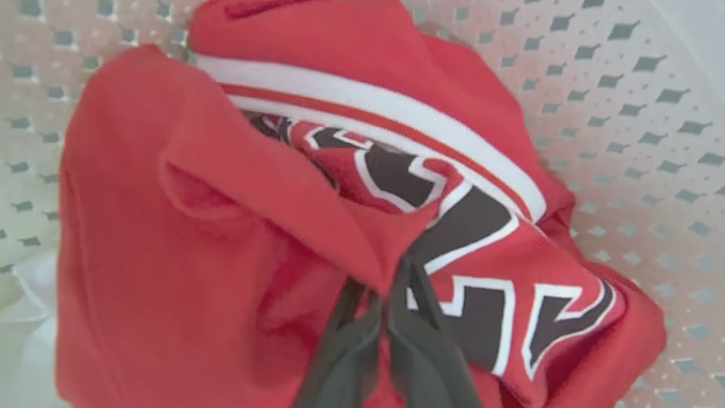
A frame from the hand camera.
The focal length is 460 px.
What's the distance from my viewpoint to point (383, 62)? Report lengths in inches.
6 in
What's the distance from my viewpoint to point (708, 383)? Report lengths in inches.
6 in
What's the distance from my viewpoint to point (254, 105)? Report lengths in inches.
6 in
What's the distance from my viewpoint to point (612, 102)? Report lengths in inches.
6 in
